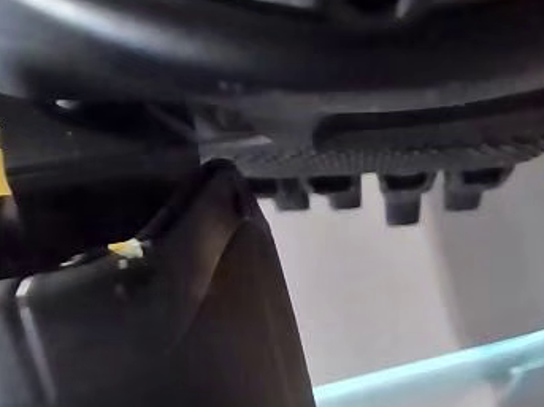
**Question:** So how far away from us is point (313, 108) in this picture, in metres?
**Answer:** 0.061 meters

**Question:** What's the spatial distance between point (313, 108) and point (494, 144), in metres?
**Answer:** 0.033 meters

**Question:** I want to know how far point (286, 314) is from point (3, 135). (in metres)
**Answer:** 0.050 meters

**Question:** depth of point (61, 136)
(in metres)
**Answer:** 0.068 meters

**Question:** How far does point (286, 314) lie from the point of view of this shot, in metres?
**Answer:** 0.083 meters

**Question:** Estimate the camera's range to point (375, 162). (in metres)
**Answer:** 0.082 meters

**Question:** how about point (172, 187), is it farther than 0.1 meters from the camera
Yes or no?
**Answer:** no

